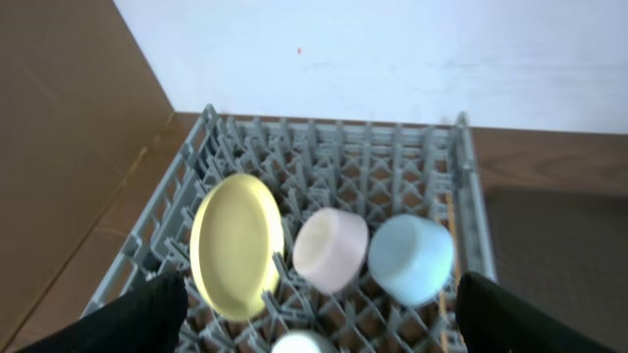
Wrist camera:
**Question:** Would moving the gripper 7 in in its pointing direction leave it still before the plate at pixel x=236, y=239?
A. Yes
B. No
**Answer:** A.

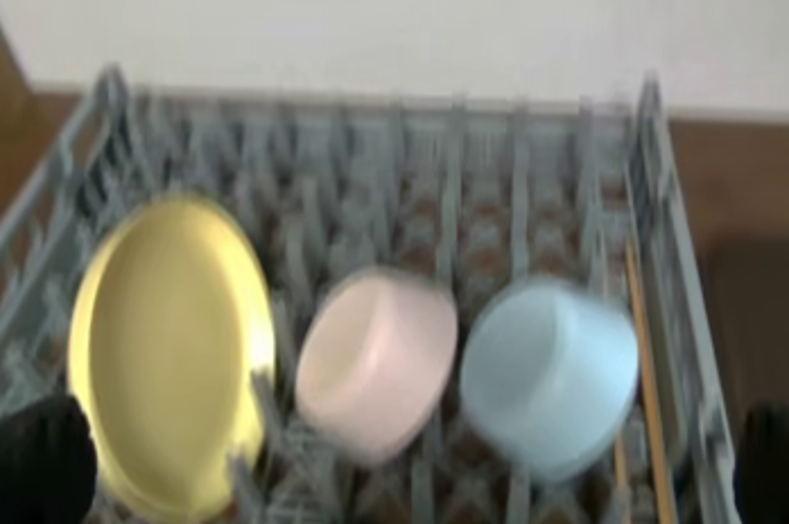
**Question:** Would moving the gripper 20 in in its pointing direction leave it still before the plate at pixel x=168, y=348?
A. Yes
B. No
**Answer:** B.

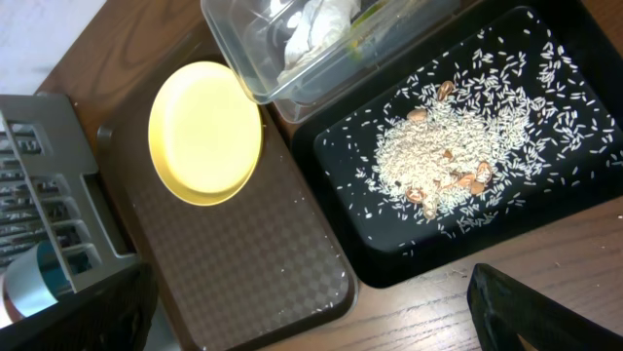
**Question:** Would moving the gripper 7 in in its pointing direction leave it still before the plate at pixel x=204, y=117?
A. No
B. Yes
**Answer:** B.

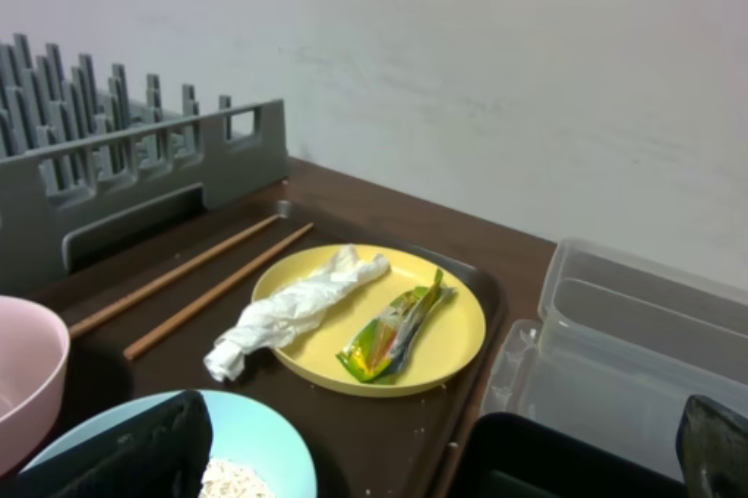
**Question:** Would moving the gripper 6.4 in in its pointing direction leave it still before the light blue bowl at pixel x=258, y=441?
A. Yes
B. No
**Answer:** B.

